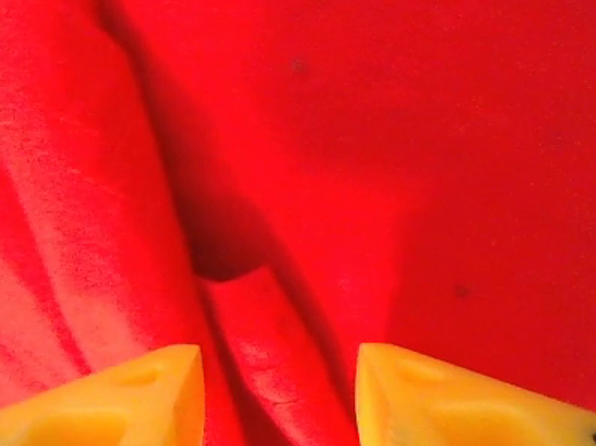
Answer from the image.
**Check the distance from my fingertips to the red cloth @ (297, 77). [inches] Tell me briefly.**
1.8 in in a straight line.

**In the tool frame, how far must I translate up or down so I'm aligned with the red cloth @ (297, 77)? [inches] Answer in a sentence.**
It's 1.7 in up in the gripper's frame.

